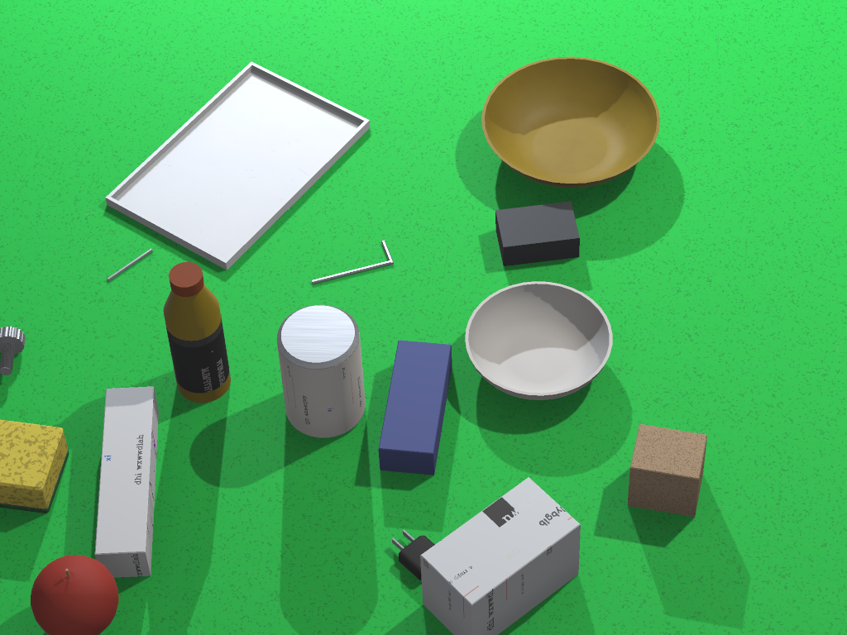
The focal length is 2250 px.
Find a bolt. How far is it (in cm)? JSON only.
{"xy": [10, 347], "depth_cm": 212.5}
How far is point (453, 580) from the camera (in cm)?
187.5
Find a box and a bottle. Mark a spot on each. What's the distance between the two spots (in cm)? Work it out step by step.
Box: pixel (667, 470), depth ≈ 196.3 cm
Bottle: pixel (196, 336), depth ≈ 202.5 cm
Gap across the image ≈ 43.2 cm
Depth gap = 202.5 - 196.3 = 6.2 cm
Distance = √(gap across the image² + depth gap²) = √(43.2² + 6.2²) = 43.6 cm
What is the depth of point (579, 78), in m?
2.322
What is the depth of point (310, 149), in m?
2.302
